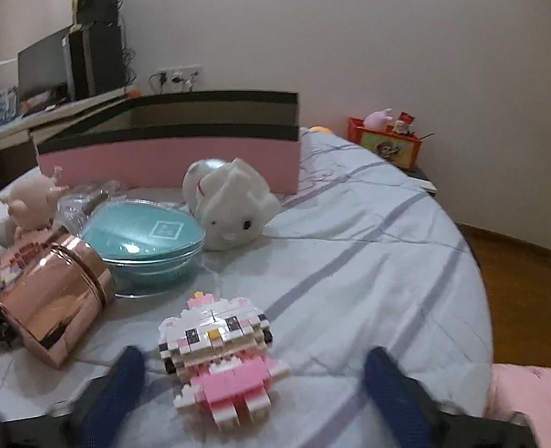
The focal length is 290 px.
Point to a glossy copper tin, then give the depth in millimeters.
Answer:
[54,297], 93 millimeters

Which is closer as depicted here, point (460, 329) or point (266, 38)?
point (460, 329)

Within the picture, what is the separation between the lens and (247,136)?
0.727 feet

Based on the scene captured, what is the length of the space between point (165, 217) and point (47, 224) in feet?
0.292

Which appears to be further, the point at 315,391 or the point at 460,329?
the point at 460,329

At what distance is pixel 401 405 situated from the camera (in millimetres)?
71

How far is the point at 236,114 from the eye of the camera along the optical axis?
423 mm

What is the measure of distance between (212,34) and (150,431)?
151.6cm

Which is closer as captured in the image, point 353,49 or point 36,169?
point 36,169

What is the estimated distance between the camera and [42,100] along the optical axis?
124.8 cm

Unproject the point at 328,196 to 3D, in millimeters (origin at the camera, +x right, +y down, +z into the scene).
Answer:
(44, -24, 241)

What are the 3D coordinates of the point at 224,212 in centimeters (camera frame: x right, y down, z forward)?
(-2.9, -0.7, 16.4)

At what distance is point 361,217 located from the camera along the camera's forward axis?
21.6 cm

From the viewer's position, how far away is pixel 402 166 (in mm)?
1245

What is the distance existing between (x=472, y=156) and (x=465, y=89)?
0.393 m

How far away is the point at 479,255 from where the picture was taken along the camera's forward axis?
1447mm

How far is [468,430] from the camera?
49mm

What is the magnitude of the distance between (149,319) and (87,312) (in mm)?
32
